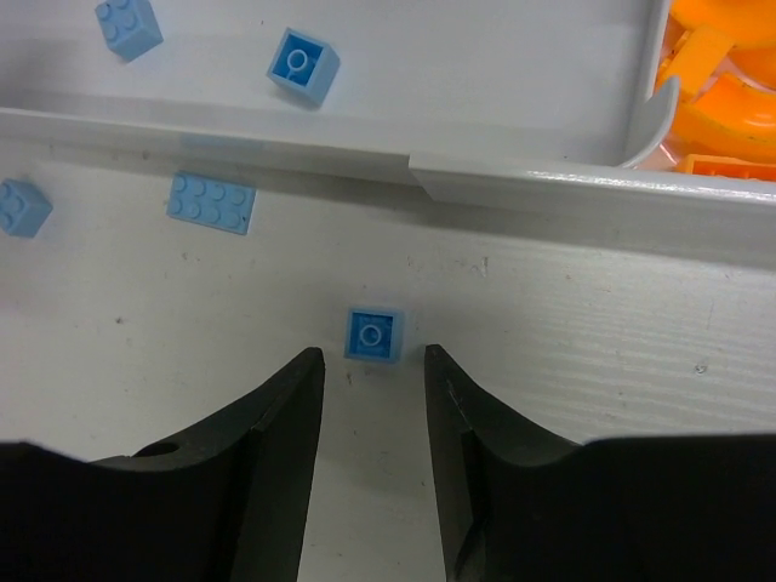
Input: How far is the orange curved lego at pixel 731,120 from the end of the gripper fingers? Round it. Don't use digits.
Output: eleven centimetres
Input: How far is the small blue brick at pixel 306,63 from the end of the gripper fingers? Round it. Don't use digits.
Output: nine centimetres
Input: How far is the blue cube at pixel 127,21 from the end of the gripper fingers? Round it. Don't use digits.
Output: fourteen centimetres
